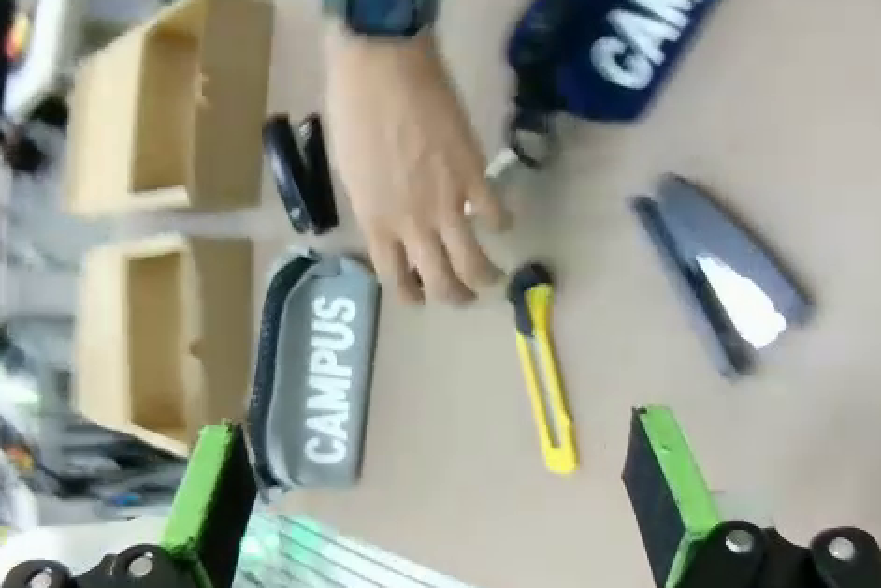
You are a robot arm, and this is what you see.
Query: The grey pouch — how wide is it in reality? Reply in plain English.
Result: Approximately 9.8 centimetres.
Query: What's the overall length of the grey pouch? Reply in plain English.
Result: I'd say 20.8 centimetres.
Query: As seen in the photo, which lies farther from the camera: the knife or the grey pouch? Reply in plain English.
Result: The grey pouch, by depth.
